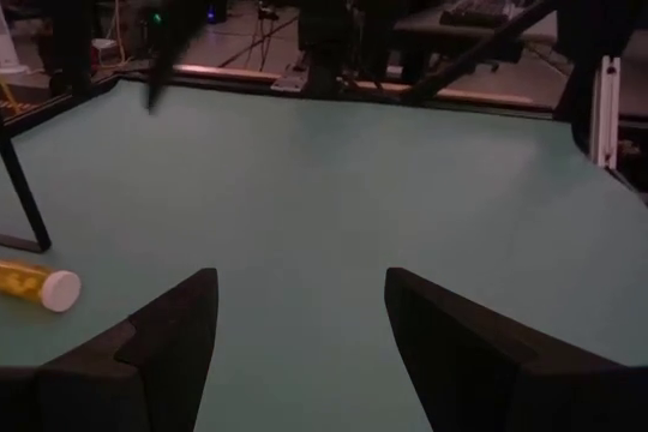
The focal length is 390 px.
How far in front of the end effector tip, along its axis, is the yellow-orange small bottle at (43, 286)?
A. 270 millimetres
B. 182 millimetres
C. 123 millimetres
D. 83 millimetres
C.
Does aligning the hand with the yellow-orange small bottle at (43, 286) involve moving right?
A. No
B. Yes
A.
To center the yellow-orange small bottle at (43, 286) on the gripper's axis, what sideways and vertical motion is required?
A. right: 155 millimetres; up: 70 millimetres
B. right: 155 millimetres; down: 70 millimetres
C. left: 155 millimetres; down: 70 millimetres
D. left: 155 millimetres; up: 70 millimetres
C.
